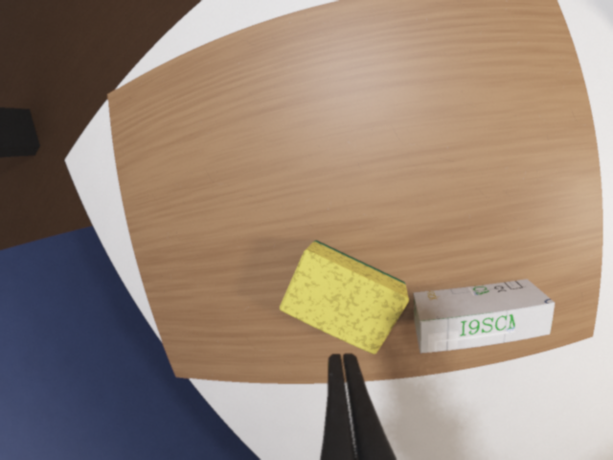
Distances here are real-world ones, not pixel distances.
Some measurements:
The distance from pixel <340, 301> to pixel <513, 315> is 136 mm.
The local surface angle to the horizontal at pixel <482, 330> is 0°.
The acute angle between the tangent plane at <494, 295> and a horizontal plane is 90°.
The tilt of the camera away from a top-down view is 17°.
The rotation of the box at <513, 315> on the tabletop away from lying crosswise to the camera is 8°.
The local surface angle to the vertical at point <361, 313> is 90°.
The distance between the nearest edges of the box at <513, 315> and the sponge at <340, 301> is 10 mm.
